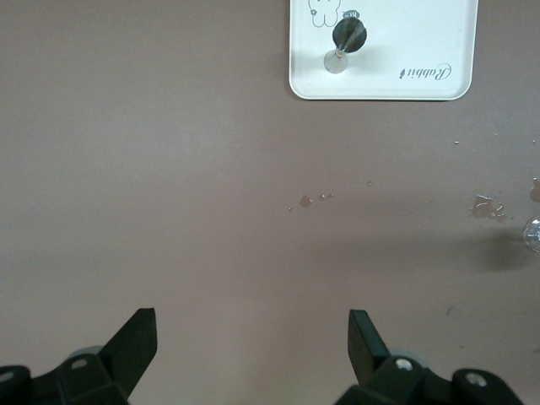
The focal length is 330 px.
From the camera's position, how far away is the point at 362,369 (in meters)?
0.13

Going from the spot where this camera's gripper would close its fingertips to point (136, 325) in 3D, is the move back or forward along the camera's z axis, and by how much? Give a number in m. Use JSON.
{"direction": "back", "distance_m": 0.031}

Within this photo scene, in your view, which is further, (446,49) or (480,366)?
(480,366)

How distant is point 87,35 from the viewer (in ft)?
1.85

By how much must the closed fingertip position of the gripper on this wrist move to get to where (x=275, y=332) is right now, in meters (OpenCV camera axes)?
(0.016, 0.180, 0.463)

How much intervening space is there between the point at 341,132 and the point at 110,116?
1.355 feet

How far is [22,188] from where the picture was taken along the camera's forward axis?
60.2 centimetres

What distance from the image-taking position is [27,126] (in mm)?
587

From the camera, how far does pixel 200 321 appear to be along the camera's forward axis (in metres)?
0.63

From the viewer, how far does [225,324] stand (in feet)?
2.06

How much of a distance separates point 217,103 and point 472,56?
0.45 m

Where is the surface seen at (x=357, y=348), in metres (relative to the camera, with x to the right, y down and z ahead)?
(0.036, 0.060, 0.138)

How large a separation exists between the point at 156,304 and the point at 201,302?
8.7 centimetres

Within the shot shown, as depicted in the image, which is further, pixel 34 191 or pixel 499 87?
pixel 34 191

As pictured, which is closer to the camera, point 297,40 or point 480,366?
point 297,40

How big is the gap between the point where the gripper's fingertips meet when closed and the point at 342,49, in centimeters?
42.2

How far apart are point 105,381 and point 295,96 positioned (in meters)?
0.54

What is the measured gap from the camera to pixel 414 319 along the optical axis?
617 mm

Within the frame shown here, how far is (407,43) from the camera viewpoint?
0.55 metres

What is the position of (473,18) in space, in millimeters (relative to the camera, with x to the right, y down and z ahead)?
(337, -316, 544)

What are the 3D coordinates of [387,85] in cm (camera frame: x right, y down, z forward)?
(19.9, -20.8, 56.2)

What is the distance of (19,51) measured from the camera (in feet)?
1.87

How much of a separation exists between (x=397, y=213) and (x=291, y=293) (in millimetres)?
244

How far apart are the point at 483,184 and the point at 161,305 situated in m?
0.64

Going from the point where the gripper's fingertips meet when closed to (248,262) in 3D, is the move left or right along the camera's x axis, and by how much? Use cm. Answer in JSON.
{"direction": "left", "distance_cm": 3.5}
